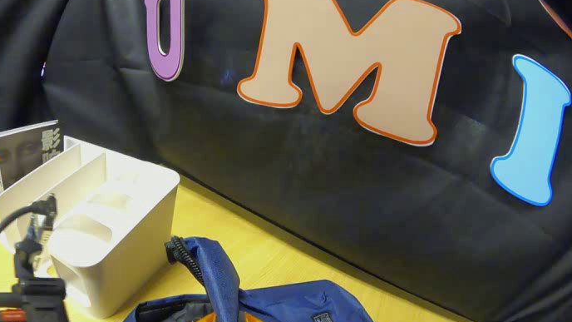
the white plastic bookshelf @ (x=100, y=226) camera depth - 28.3 centimetres.
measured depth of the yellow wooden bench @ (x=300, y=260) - 55.2 centimetres.
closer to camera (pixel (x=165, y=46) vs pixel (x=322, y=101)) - Pixel (x=322, y=101).
